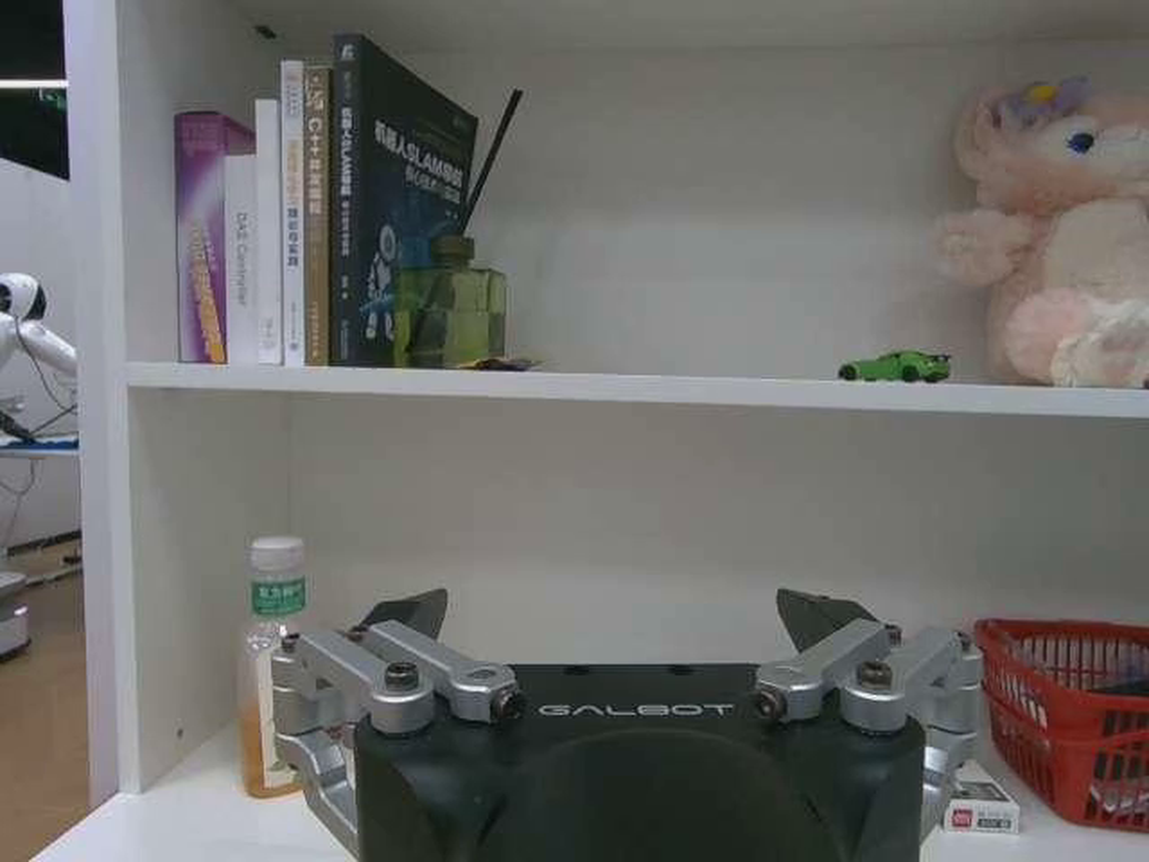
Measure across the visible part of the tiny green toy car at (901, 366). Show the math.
Physical size ≈ 7.9 cm
Edge pixels: (841, 365), (950, 367)
Apparent size = √((950 - 841)² + (367 - 365)²) = 109 px
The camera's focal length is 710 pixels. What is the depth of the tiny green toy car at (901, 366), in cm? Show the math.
Distance = focal length · physical size / apparent size = 710 · 7.9 / 109 = 51.5 cm
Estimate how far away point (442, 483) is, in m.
0.76
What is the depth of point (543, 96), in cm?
70.9
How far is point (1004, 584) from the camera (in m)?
0.70
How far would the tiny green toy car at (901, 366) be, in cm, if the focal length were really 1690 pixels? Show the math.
Distance = focal length · physical size / apparent size = 1690 · 7.9 / 109 = 122.5 cm
